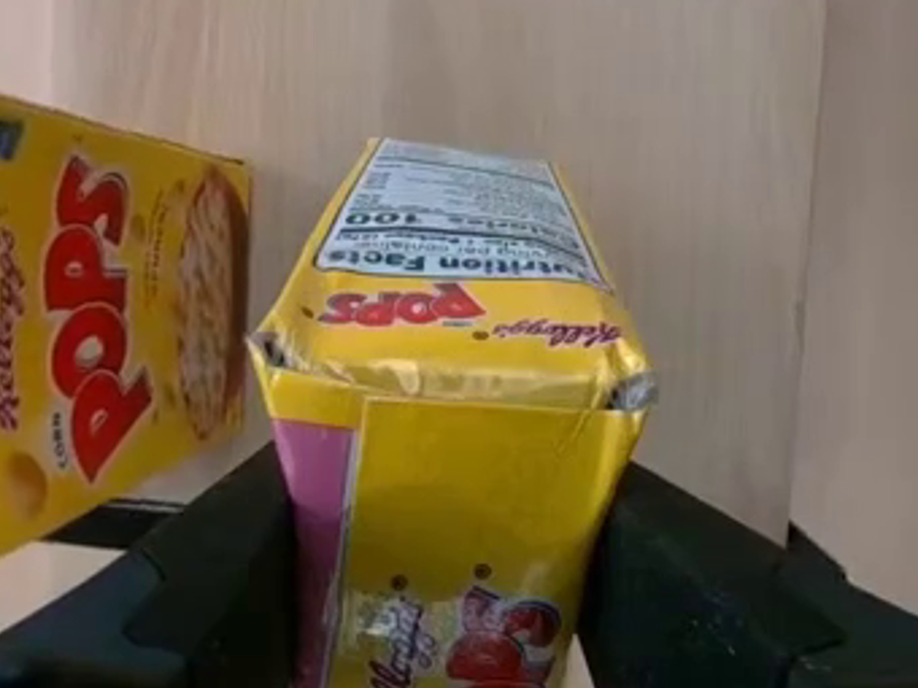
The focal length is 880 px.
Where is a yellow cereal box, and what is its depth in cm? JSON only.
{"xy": [454, 497], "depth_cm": 8.7}
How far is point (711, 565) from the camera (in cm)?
7.2
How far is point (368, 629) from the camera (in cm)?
9.1
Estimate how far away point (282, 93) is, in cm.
23.5
